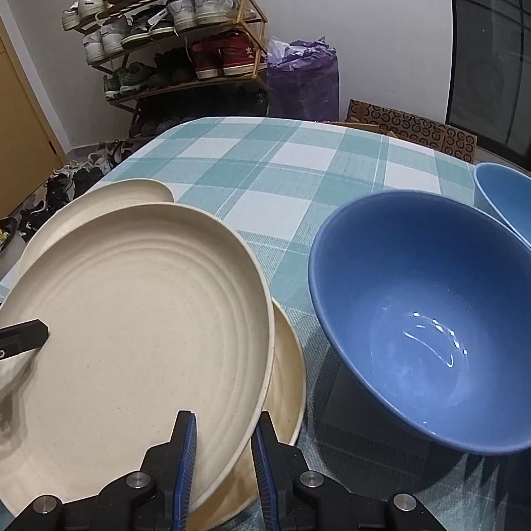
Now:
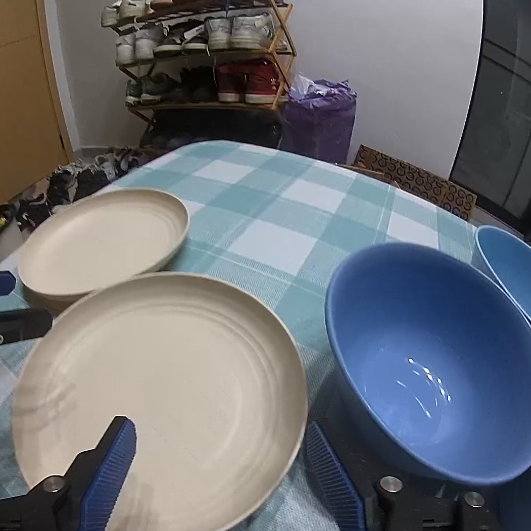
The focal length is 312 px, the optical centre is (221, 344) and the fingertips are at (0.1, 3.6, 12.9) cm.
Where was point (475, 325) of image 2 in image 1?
[483, 269]
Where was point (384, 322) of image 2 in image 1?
[383, 276]
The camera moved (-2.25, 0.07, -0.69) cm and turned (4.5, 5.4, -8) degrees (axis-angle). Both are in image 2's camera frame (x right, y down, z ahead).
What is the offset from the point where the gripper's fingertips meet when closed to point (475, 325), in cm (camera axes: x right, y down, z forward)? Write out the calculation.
Same point in image 1: (483, 269)
Lens distortion: too large to triangulate
Depth by eye ≈ 17.9 cm
Right of the camera ≈ 19.5 cm
Down from the camera ≈ -1.5 cm
Offset = (right, down, depth) − fingertips = (19.5, -1.5, 17.9) − (0.1, 3.6, 12.9) = (19.4, -5.1, 5.0) cm
Between the fingers? no
